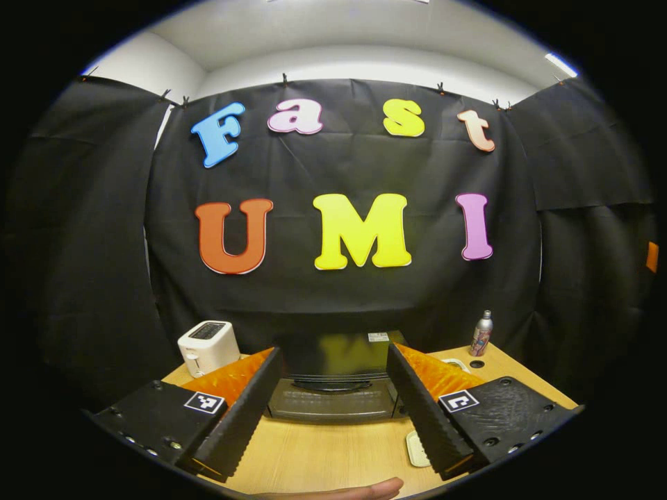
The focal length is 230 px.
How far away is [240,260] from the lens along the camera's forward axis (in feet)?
2.341

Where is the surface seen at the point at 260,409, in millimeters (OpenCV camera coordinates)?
(-39, 94, 82)

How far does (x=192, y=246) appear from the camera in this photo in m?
0.706

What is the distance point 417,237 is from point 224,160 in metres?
0.781

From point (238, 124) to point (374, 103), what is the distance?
56.8 cm

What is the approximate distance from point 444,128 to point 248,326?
45.33 inches

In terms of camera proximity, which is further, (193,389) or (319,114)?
(319,114)

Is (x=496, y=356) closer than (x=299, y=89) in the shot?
Yes

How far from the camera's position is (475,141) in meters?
0.669

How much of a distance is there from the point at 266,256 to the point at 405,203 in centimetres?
51.1

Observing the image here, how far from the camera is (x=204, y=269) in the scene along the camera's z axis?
0.707 m

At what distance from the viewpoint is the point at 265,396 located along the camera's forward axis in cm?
9.5

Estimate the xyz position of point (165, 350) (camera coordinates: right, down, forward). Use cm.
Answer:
(-71.7, 47.9, 64.7)

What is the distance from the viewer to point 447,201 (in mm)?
703

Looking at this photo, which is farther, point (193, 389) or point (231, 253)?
point (231, 253)

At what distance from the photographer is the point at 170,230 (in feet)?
2.271

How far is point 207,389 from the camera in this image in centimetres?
7.2

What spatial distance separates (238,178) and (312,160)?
280mm

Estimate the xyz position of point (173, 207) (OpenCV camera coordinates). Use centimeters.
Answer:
(-62.9, -19.4, 69.4)

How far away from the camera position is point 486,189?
672mm

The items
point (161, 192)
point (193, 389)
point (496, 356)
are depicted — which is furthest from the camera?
point (161, 192)

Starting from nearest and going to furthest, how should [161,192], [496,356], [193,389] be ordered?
[193,389] → [496,356] → [161,192]

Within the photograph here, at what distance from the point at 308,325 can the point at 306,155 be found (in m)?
0.679
